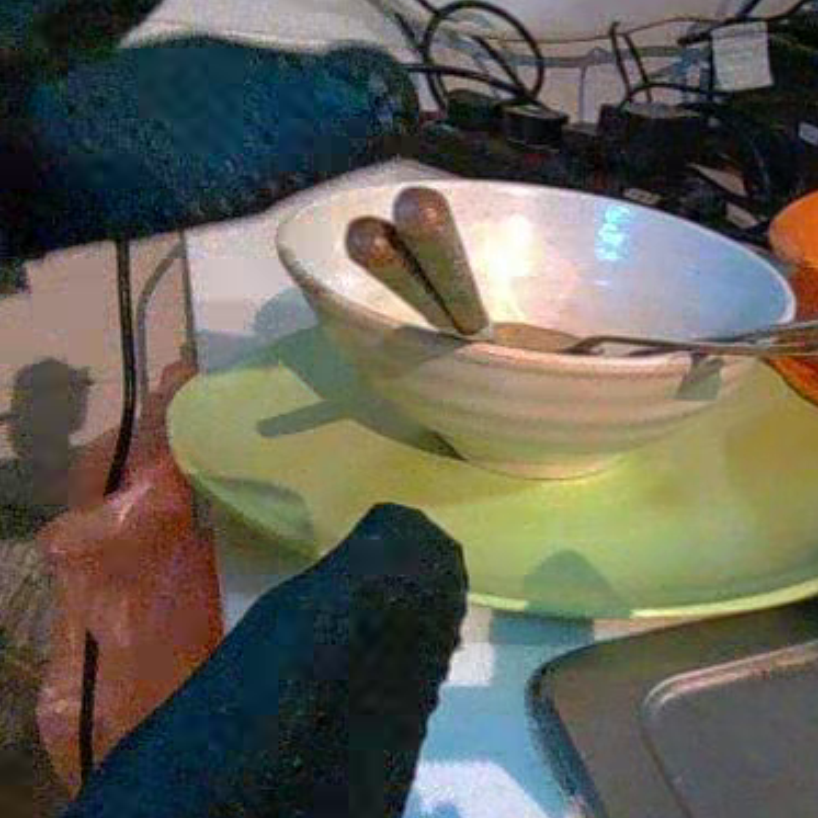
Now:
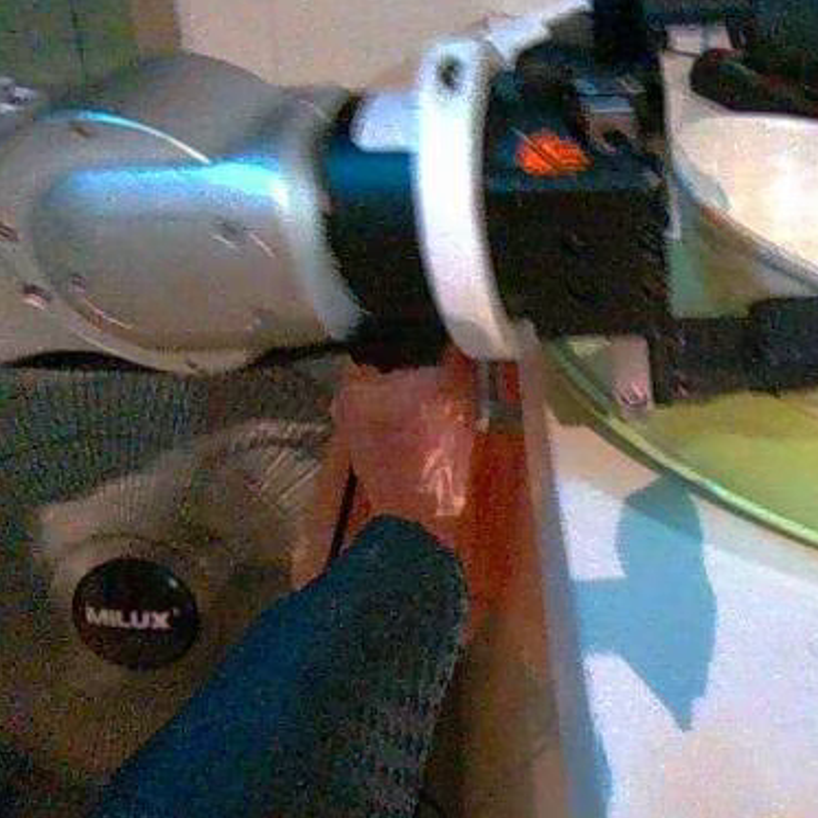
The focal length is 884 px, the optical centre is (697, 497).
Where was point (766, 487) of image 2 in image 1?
hidden
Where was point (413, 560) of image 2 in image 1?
on the gripper
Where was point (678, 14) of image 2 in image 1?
moved
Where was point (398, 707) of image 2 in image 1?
on the gripper
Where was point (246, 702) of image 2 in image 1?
on the gripper
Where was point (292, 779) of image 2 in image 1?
on the gripper
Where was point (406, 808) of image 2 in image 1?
on the gripper
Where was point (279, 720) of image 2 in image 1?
on the gripper
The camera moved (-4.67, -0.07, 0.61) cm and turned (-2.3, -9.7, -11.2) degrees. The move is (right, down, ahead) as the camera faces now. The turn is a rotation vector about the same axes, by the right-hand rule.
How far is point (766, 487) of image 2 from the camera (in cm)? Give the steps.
Same point in image 1: hidden, so can't triangulate
Estimated depth ≈ 24.4 cm
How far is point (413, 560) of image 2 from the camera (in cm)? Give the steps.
Same point in image 1: it moves with the camera, so can't triangulate
Estimated depth ≈ 9.1 cm
